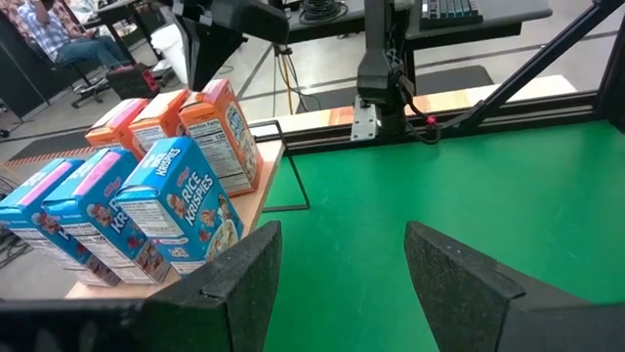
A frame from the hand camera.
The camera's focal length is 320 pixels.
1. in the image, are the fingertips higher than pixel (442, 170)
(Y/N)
N.
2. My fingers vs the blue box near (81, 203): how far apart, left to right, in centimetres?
19.8 cm to the left.
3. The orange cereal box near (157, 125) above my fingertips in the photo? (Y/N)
Y.
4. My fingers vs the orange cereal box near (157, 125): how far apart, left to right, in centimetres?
17.9 cm to the left.
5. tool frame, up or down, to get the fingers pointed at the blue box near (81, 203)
Down.
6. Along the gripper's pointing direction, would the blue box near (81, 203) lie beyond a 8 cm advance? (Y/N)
Y.
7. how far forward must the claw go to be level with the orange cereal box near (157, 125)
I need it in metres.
0.237 m.
